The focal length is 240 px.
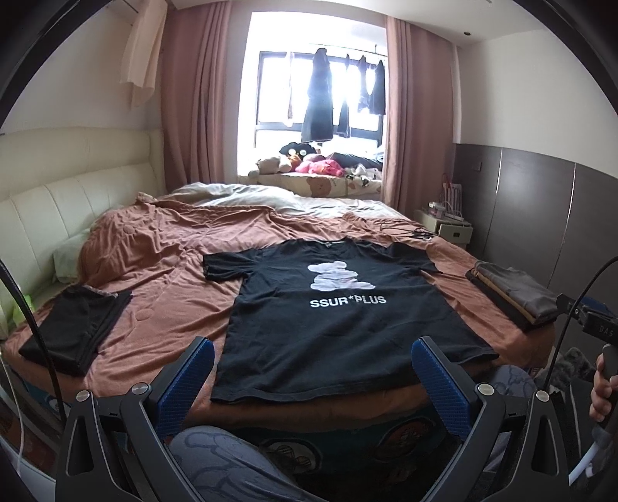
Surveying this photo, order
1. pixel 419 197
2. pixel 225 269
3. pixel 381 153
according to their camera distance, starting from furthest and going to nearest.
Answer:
pixel 381 153 → pixel 419 197 → pixel 225 269

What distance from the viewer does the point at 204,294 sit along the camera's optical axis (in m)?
0.595

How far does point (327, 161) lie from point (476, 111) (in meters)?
1.551

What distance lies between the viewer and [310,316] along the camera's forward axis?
53.4 centimetres

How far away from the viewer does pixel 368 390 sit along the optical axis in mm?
347

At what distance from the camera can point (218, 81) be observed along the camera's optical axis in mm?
1268

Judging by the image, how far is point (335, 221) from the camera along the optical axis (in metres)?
1.239

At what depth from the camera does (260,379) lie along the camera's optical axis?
0.361 m

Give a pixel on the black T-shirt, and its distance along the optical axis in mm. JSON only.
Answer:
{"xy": [340, 317], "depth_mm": 529}

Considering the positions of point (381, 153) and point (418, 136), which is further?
point (381, 153)

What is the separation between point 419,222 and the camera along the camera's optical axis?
6.227 ft

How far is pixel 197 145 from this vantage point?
146.0 cm

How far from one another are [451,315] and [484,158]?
1810mm

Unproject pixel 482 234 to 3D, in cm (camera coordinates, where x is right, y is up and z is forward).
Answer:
(146.6, 29.3, 163.0)

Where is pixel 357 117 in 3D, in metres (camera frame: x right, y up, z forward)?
(0.524, 1.691, 2.243)

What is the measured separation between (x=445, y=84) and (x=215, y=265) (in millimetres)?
2463

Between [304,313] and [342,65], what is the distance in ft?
8.231

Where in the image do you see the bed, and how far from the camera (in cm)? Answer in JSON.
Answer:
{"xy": [162, 270], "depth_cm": 68.0}

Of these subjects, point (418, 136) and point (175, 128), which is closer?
point (175, 128)
